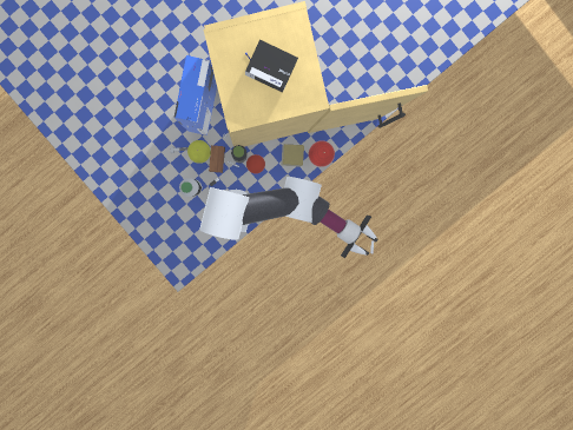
Q1. Find the depth of the box near 196,96. I need it in centimetres.
A1. I'd say 85.9 cm.

Q2. Find the depth of the block near 217,159. I need it in centimetres.
A2. I'd say 104.8 cm.

Q3. Find the depth of pixel 151,423. I need it in centimetres.
A3. I'd say 174.8 cm.

Q4. Find the depth of pixel 408,46. I need it in centimetres.
A4. I'd say 112.1 cm.

Q5. Find the depth of pixel 163,96. I need it in centimetres.
A5. I'd say 105.4 cm.

Q6. Find the depth of pixel 197,147. I need it in centimetres.
A6. I'd say 101.5 cm.

